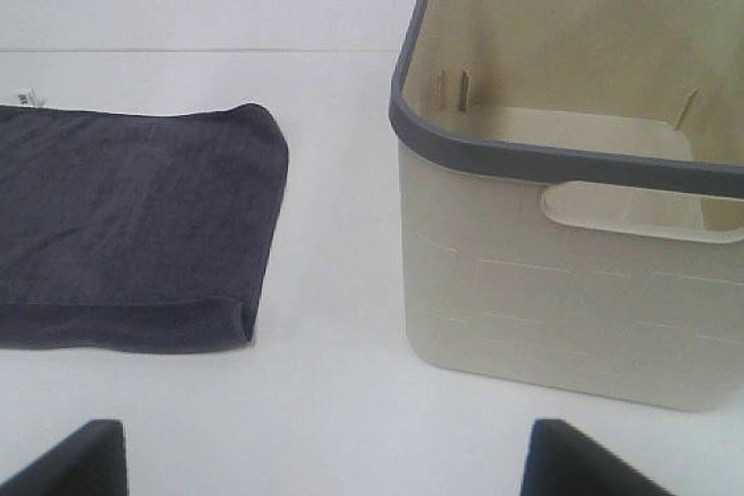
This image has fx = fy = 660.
Q1. Is the cream bin at column 562, row 292 less than 60 centimetres from the gripper's fingertips?
(A) Yes (B) No
A1. (A) Yes

